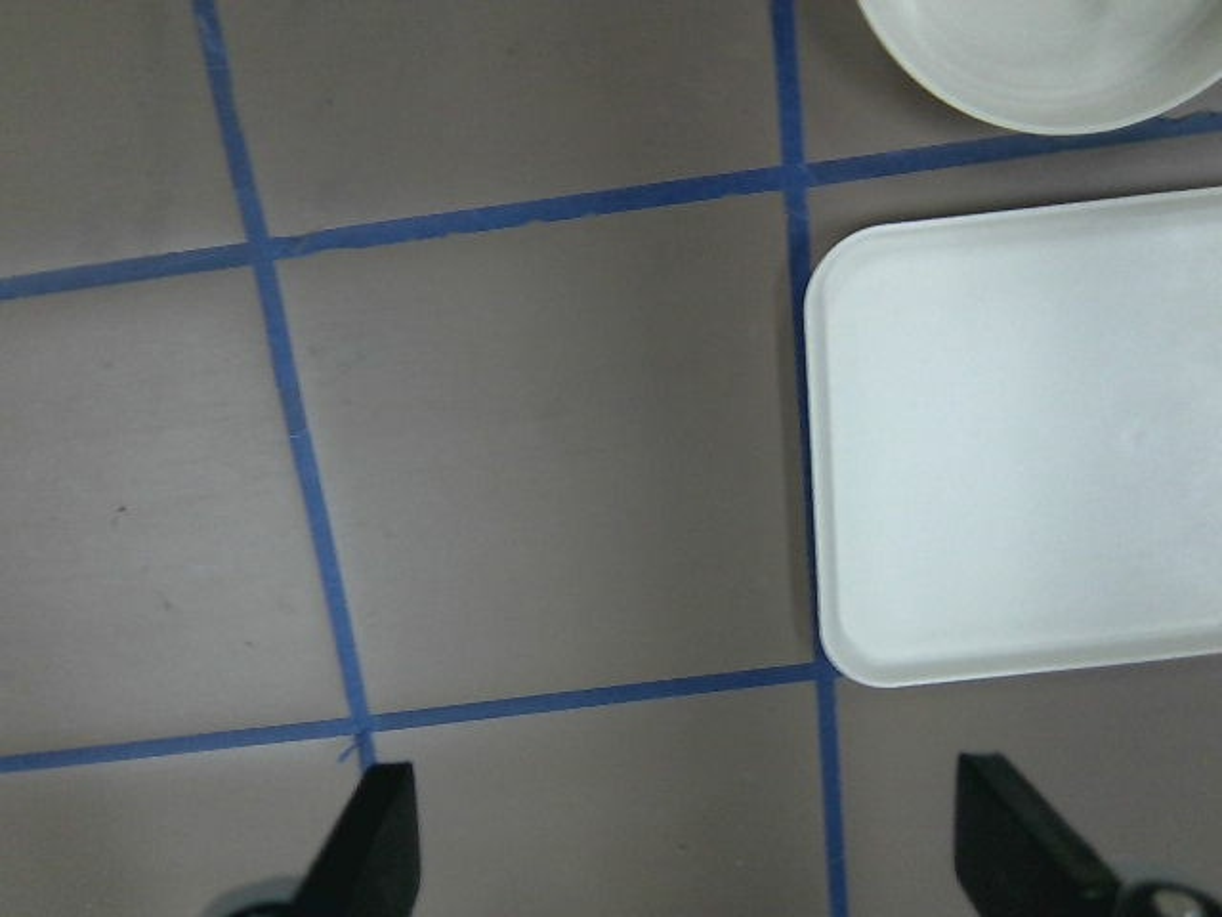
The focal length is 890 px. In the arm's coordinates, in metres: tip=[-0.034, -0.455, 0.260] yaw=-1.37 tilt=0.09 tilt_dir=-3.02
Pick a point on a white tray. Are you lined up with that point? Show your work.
White tray: at (1016, 367)
Spot straight below the gripper: (644, 467)
Offset right in the picture ≈ 0.173 m
Offset up in the picture ≈ 0.043 m
Picture right, in the arm's axes = (cos(yaw), sin(yaw)) = (cos(-1.37), sin(-1.37)) = (0.199, -0.980)
Picture up, in the arm's axes = (-sin(yaw), cos(yaw)) = (0.980, 0.199)
Move = offset right × picture right + offset up × picture up = 0.173 × (0.199, -0.980) + 0.043 × (0.980, 0.199) = (0.077, -0.161) m
Target = tip + move = (-0.034, -0.455) + (0.077, -0.161) = (0.043, -0.616) m
Length of the move = √(0.077² + (-0.161)²) = 0.178 m
Lined up (within 0.02 m)? 0.178 ≥ 0.02, so no
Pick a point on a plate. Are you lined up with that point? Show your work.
Plate: at (1033, 65)
Spot straight below the gripper: (644, 467)
Offset right in the picture ≈ 0.168 m
Offset up in the picture ≈ 0.172 m
Picture right, in the arm's axes = (cos(yaw), sin(yaw)) = (cos(-1.37), sin(-1.37)) = (0.199, -0.980)
Picture up, in the arm's axes = (-sin(yaw), cos(yaw)) = (0.980, 0.199)
Move = offset right × picture right + offset up × picture up = 0.168 × (0.199, -0.980) + 0.172 × (0.980, 0.199) = (0.202, -0.130) m
Target = tip + move = (-0.034, -0.455) + (0.202, -0.130) = (0.168, -0.585) m
Length of the move = √(0.202² + (-0.130)²) = 0.240 m
Lined up (within 0.02 m)? 0.240 ≥ 0.02, so no
